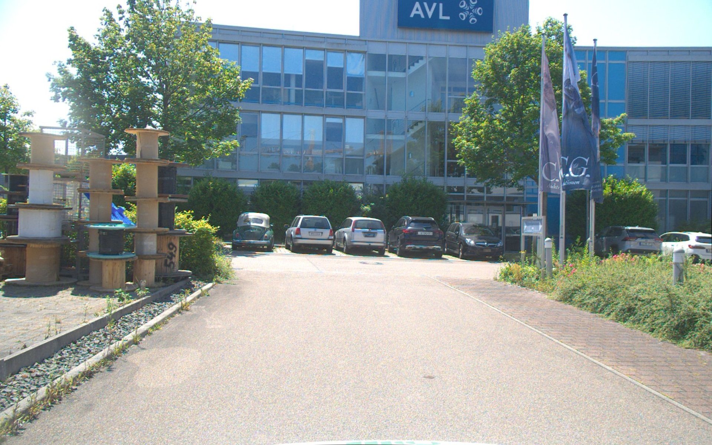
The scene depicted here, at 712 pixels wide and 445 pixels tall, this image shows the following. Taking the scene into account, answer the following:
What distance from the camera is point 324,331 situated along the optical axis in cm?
806

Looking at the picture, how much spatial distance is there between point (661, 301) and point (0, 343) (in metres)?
8.60

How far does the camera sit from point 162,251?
1207 cm

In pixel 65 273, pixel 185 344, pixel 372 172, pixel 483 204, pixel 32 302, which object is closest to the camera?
pixel 185 344

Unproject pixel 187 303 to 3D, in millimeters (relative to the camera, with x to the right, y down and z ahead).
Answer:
(-2810, 1297, 9656)

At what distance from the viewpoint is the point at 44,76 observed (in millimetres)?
22958

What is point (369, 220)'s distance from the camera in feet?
81.7

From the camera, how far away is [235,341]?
7.40 meters

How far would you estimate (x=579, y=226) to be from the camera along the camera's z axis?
1257 inches

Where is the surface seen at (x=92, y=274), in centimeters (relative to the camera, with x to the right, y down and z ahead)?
(-503, 99, 1117)

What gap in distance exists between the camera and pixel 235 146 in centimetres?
2723

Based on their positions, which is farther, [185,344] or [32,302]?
[32,302]

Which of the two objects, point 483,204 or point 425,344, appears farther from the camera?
point 483,204

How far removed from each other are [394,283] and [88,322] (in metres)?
8.01

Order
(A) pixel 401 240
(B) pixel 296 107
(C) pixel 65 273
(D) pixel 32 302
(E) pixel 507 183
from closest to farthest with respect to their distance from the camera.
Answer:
(D) pixel 32 302 → (C) pixel 65 273 → (A) pixel 401 240 → (E) pixel 507 183 → (B) pixel 296 107

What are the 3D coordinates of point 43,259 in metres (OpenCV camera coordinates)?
(-5.78, 0.70, 10.86)

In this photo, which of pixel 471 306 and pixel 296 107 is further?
pixel 296 107

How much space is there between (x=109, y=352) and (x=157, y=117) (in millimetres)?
18261

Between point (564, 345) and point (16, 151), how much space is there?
29289mm

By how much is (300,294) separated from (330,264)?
307 inches

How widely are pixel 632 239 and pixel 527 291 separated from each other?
1414 cm

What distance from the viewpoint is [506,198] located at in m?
39.2

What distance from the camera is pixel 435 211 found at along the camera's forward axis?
31.0 m
